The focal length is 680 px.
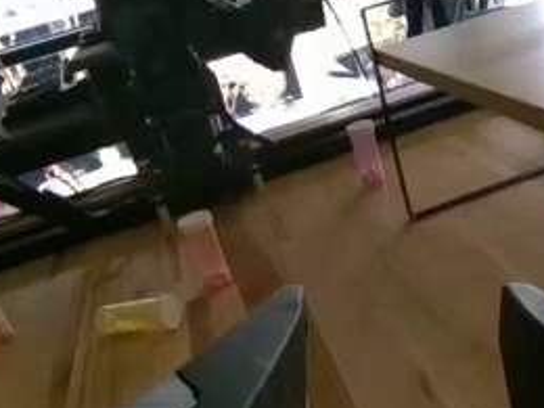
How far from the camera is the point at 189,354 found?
48.0 cm

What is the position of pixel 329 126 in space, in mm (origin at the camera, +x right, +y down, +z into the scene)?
(71, -93, 808)

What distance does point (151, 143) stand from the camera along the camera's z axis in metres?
0.749

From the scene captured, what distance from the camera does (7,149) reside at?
3.584 ft

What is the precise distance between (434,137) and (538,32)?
0.323 meters

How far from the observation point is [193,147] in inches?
29.45

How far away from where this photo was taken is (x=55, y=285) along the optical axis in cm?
67.0

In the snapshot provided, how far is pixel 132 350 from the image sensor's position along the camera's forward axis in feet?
1.676

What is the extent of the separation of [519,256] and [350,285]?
0.124m

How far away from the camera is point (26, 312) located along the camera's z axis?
630 millimetres

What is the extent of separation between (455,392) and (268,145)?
479 mm

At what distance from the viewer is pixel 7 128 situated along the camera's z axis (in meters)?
1.143

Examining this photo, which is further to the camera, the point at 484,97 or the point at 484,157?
the point at 484,157

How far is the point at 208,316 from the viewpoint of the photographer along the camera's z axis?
1.715 ft

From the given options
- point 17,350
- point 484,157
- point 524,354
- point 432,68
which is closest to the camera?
point 524,354

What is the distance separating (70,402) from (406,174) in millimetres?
365

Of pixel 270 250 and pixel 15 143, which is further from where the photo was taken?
pixel 15 143

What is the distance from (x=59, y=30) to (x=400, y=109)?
3115 millimetres

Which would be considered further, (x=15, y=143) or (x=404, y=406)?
(x=15, y=143)

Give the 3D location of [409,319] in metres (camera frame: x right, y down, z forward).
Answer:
(0.090, 0.074, 0.433)

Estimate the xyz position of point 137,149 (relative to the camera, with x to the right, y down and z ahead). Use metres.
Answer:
(-0.143, -0.059, 0.758)

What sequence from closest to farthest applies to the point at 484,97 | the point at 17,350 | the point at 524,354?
the point at 524,354, the point at 484,97, the point at 17,350

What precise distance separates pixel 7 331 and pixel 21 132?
0.582 metres
